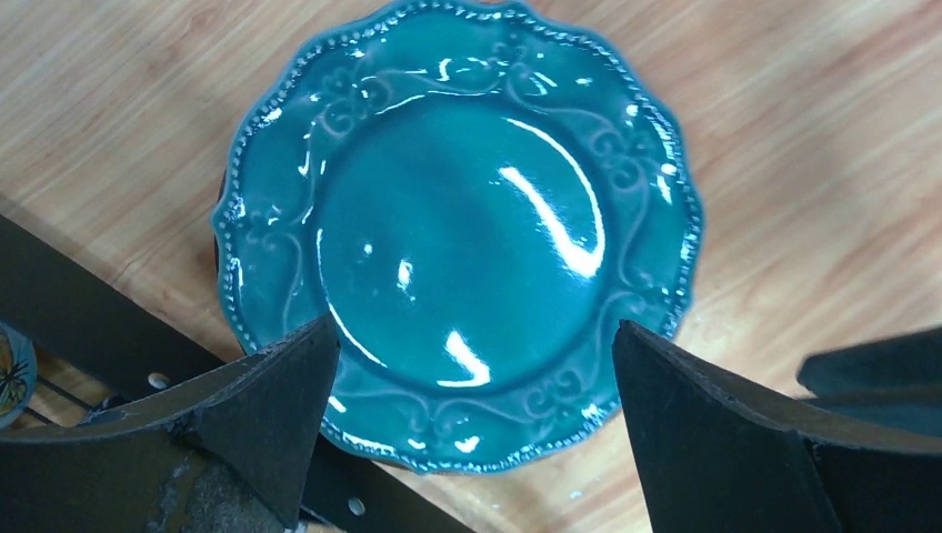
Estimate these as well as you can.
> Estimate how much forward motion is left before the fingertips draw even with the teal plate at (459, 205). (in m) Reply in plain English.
Looks like 0.075 meters.
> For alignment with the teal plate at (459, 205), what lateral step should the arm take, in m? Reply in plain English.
Around 0.008 meters left.
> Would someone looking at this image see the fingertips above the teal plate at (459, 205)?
No.
